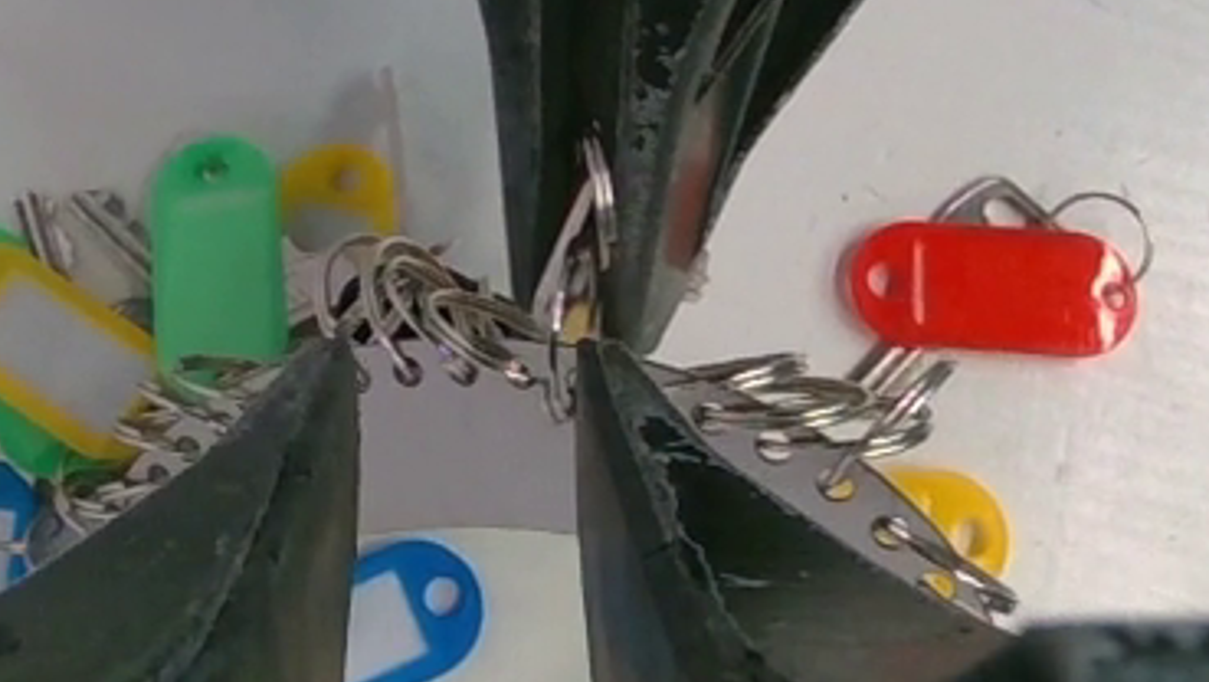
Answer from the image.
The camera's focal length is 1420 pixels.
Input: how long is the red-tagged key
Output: around 5.2 centimetres
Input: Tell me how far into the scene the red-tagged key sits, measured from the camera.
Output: around 24.0 centimetres
